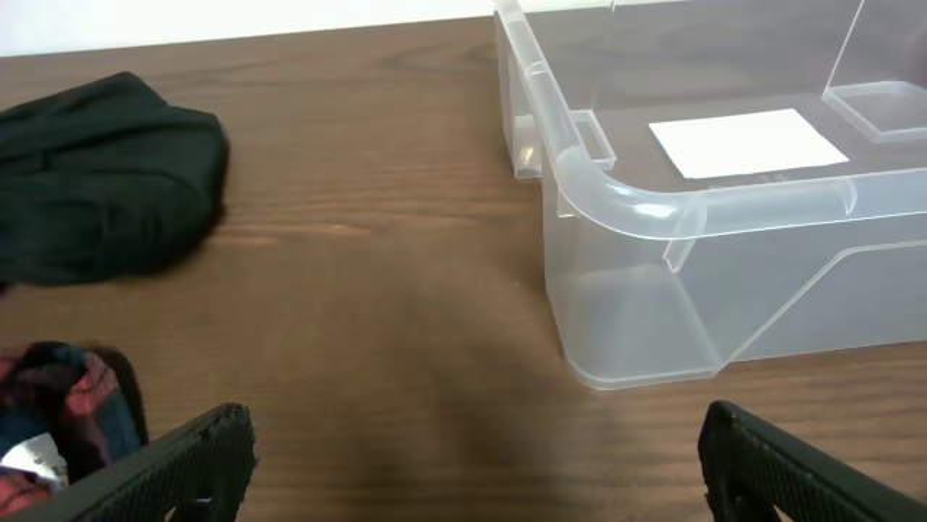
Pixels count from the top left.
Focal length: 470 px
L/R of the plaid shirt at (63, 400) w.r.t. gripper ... left
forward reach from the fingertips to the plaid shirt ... 10.2 centimeters
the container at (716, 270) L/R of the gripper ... right
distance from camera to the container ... 16.7 centimeters
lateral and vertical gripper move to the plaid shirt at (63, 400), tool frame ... left: 19.6 centimeters; down: 8.8 centimeters
